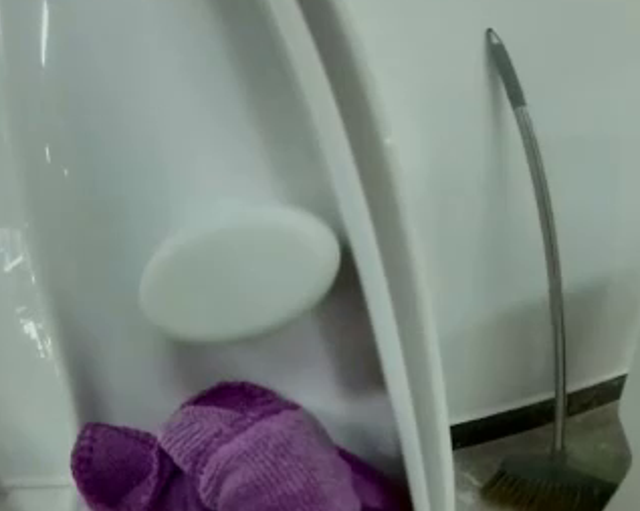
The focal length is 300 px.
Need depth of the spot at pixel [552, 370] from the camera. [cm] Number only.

52.2

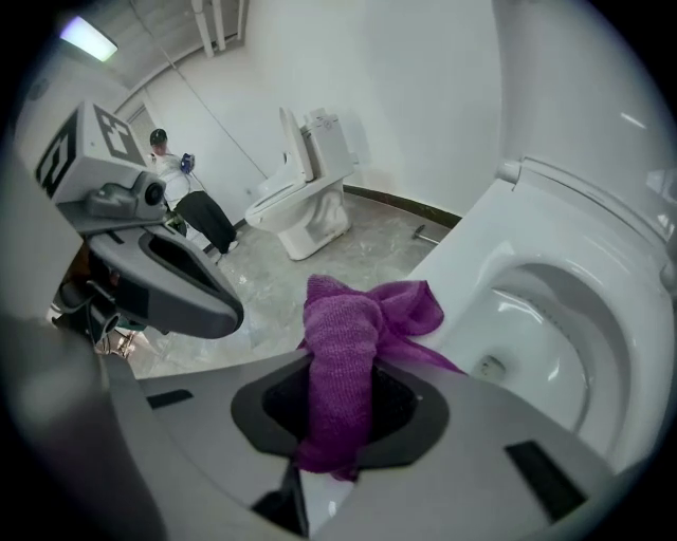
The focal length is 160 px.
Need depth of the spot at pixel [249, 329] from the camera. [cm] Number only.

80.9

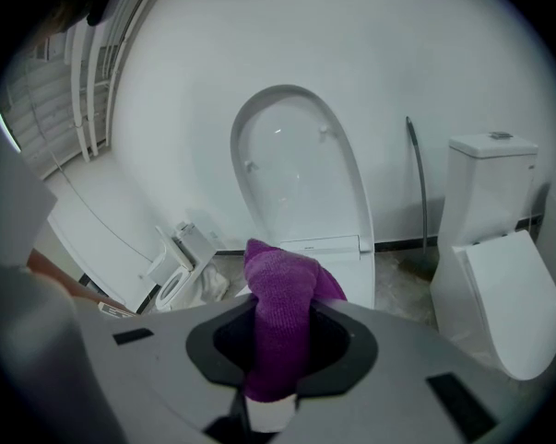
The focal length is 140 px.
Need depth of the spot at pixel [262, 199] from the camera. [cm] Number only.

51.2

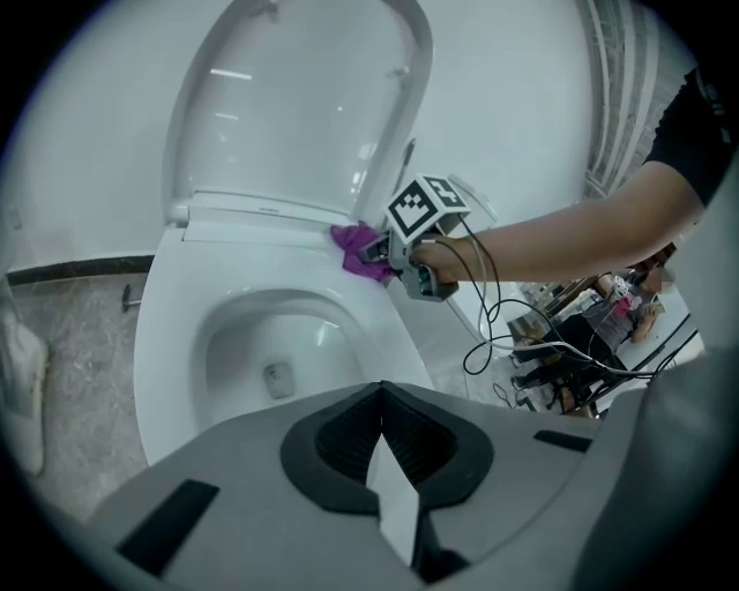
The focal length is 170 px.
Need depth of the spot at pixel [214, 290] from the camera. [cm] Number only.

17.7

